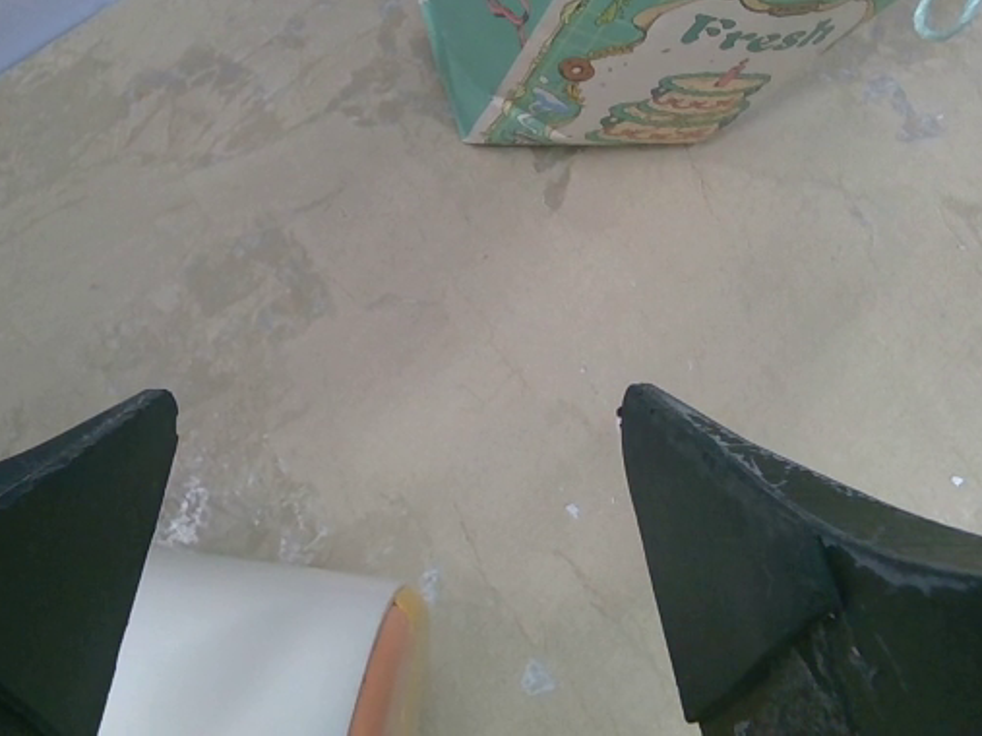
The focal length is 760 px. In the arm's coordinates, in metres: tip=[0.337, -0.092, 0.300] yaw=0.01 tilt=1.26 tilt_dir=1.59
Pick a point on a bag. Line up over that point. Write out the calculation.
Bag: at (611, 4)
Going straight down, the gripper lands at: (445, 543)
Error right in the picture ≈ 0.086 m
Error up in the picture ≈ 0.225 m
Picture right, in the arm's axes = (cos(yaw), sin(yaw)) = (cos(0.01), sin(0.01)) = (1.000, 0.010)
Picture up, in the arm's axes = (-sin(yaw), cos(yaw)) = (-0.010, 1.000)
Move = error right × picture right + error up × picture up = 0.086 × (1.000, 0.010) + 0.225 × (-0.010, 1.000) = (0.084, 0.226) m
New position = tip + move = (0.337, -0.092) + (0.084, 0.226) = (0.421, 0.134) m
Length of the move = √(0.084² + 0.226²) = 0.241 m
Already lined up (within 0.02 m)? 0.241 ≥ 0.02, so no
